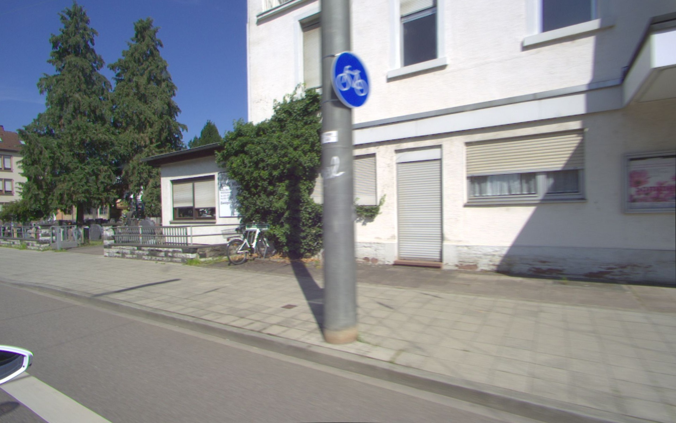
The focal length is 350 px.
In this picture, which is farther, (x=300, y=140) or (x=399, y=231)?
(x=399, y=231)

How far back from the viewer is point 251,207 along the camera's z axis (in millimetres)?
10205

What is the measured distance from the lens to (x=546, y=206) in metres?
6.85

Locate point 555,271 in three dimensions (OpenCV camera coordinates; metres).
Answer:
(4.24, 1.00, 6.76)

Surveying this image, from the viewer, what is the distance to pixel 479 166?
24.7 ft

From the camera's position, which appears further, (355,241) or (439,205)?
(355,241)

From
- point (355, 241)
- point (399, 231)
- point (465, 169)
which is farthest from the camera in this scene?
point (355, 241)

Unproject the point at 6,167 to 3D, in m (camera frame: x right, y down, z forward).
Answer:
(-48.90, -7.17, 50.88)

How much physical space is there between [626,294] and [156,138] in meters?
29.9

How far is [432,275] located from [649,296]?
344 cm

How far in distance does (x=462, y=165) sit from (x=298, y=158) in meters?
4.87

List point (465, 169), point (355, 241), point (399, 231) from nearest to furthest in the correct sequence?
point (465, 169) → point (399, 231) → point (355, 241)

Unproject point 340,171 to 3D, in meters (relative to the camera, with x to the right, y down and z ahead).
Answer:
(0.07, -1.21, 9.43)

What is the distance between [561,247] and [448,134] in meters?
3.21

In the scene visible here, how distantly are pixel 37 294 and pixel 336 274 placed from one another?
243 inches

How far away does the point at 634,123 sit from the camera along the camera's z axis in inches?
241

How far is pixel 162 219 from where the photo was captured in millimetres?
13850

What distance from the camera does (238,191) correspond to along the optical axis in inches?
426

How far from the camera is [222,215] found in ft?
39.1

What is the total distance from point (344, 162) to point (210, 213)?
18.7 ft

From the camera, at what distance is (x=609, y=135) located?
6321 millimetres

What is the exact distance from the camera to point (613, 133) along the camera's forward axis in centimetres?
629

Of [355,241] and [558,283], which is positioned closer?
[558,283]
